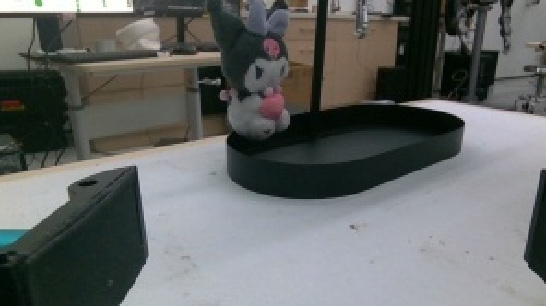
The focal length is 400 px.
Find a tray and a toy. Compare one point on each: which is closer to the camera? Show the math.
Tray: at (345, 148), depth ≈ 45.8 cm
Toy: at (255, 65), depth ≈ 35.8 cm
Depths: 35.8 < 45.8
Answer: toy
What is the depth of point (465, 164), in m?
0.415
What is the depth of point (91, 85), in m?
1.795
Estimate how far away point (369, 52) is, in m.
3.455
